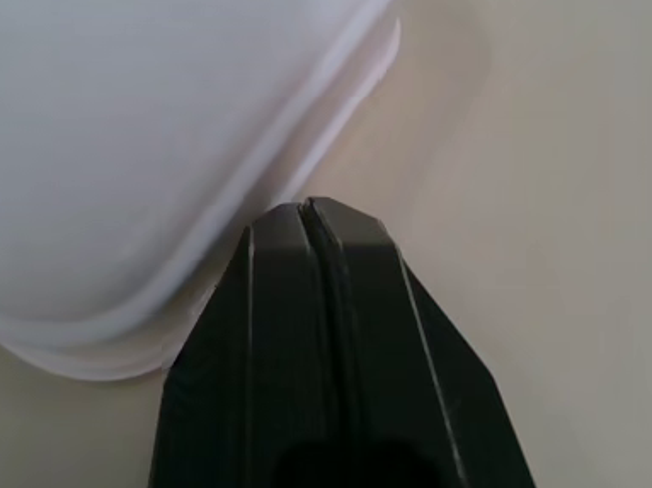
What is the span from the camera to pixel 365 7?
0.305ft

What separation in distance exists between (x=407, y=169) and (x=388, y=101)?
0.014m

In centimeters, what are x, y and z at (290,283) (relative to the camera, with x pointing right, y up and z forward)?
(-0.4, -0.4, 6.9)

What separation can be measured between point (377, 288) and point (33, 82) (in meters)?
0.053

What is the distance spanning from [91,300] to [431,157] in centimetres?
6.0

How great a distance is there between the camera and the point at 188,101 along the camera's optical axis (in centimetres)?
8.4

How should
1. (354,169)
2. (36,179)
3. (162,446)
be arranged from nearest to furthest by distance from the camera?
1. (162,446)
2. (36,179)
3. (354,169)

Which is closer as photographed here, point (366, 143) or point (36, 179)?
point (36, 179)

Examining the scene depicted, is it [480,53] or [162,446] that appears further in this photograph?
[480,53]

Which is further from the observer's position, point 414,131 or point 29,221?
point 414,131

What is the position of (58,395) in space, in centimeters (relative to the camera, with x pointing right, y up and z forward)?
(-3.6, -2.1, 9.0)

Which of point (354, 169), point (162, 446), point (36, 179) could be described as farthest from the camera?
point (354, 169)

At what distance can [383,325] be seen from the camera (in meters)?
0.065

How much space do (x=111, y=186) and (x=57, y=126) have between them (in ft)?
0.038

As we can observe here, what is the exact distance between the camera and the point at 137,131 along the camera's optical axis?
0.082 metres

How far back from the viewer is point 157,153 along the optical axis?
3.18 inches

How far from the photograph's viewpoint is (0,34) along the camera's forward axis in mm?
86

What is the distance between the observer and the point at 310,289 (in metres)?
0.068

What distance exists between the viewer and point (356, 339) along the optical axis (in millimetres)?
63

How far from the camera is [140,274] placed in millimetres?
76

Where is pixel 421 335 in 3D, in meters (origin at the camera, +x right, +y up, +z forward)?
(0.009, -0.008, 0.065)

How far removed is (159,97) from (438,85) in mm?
53
